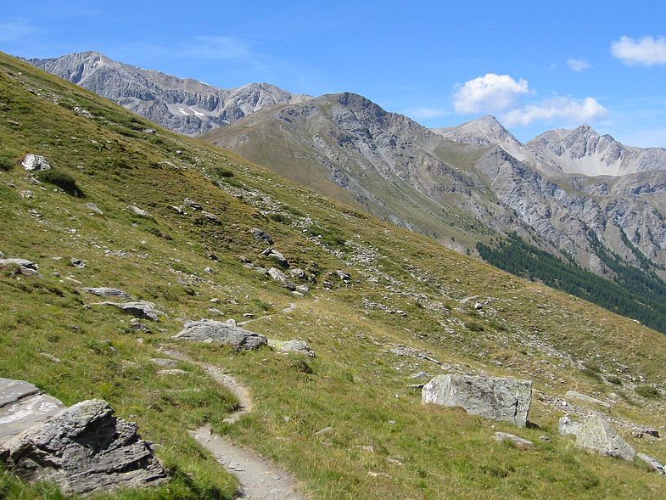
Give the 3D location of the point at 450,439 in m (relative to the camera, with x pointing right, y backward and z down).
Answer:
(4.34, -16.81, 6.99)

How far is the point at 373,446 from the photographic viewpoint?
1470cm

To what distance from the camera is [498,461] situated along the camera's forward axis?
15.6m

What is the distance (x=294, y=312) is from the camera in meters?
32.0

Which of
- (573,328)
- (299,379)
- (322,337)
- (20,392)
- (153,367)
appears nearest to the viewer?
(20,392)

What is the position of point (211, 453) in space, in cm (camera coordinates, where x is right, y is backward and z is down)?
(-331, -1215, 554)

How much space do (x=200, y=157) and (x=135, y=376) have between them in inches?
2564

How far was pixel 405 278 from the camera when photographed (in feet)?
167

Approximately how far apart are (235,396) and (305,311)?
1800 centimetres

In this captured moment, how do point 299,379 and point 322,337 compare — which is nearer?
point 299,379

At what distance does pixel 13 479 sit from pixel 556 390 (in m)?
34.6

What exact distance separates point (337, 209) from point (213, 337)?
58772 millimetres

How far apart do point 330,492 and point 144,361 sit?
29.0 ft

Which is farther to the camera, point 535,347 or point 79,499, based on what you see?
point 535,347

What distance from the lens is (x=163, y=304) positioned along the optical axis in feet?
81.6

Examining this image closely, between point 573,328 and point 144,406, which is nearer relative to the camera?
point 144,406

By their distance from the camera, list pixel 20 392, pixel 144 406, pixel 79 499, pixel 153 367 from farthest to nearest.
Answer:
pixel 153 367, pixel 144 406, pixel 20 392, pixel 79 499

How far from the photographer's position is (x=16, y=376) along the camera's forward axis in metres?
11.9

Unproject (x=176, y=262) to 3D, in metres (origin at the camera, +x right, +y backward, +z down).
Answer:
(-11.25, -32.03, 0.92)

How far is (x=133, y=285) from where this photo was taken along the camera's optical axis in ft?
82.7

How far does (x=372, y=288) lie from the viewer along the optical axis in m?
46.4

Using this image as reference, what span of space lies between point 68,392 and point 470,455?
13.0m

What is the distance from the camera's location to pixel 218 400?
593 inches
